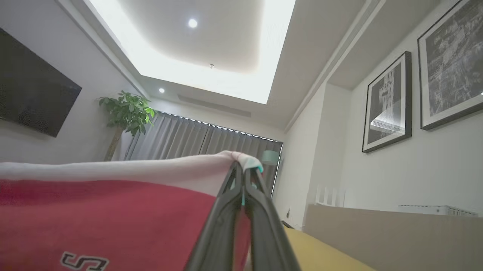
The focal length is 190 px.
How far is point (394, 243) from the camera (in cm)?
65.1
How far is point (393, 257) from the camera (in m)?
0.64
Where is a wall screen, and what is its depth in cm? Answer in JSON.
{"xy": [33, 98], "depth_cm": 183.8}
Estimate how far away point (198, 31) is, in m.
2.19
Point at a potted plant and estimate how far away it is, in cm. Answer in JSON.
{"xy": [126, 112], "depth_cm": 286.8}
